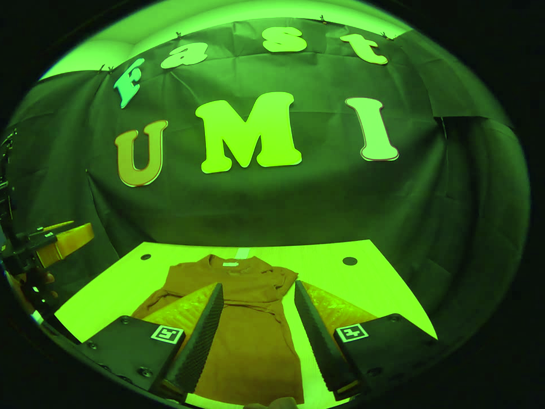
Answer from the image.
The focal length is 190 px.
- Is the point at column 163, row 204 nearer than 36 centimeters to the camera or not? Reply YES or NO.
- NO
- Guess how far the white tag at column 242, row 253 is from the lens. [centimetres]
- From the lens, the white tag at column 242, row 253 is about 71 centimeters away.
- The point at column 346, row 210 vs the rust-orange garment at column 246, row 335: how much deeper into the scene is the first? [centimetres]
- From the camera, the point at column 346, row 210 is more distant than the rust-orange garment at column 246, row 335 by 37 centimeters.
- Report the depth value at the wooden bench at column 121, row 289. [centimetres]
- The camera's distance to the wooden bench at column 121, row 289 comes out to 41 centimeters.
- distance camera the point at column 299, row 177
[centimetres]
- The point at column 299, row 177 appears at a camera distance of 64 centimeters.
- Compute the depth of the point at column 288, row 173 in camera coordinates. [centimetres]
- From the lens, the point at column 288, row 173 is about 64 centimeters away.
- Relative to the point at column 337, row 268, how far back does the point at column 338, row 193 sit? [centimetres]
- Subtracting the depth of the point at column 337, row 268 from that of the point at column 338, row 193 gives 10 centimeters.
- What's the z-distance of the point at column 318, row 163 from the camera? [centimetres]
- In camera coordinates, the point at column 318, row 163 has a depth of 62 centimeters.
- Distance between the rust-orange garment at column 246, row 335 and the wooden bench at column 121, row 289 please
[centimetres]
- distance from the rust-orange garment at column 246, row 335 to the wooden bench at column 121, row 289 is roughly 49 centimeters
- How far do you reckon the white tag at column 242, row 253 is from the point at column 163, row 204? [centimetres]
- The white tag at column 242, row 253 and the point at column 163, row 204 are 41 centimeters apart.
